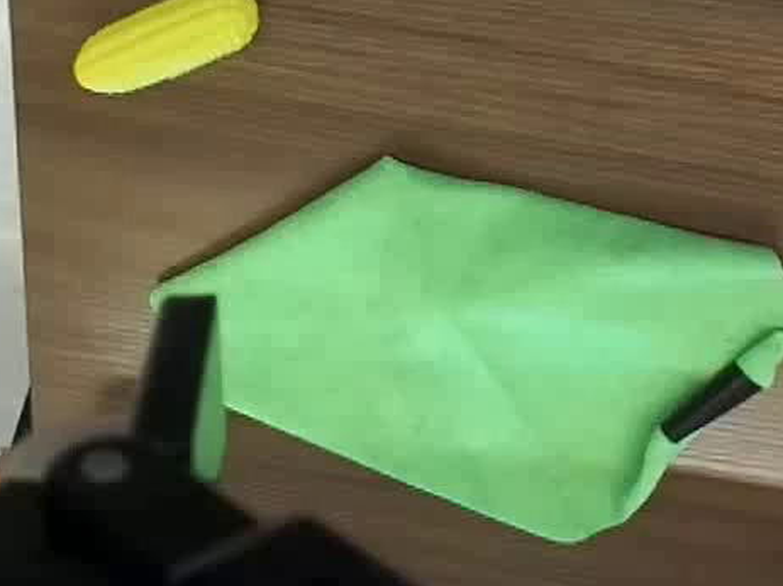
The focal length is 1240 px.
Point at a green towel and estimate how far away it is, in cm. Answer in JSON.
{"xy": [477, 327], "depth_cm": 61.3}
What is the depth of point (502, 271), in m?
0.593
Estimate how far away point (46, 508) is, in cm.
11.0
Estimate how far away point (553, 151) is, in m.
0.567
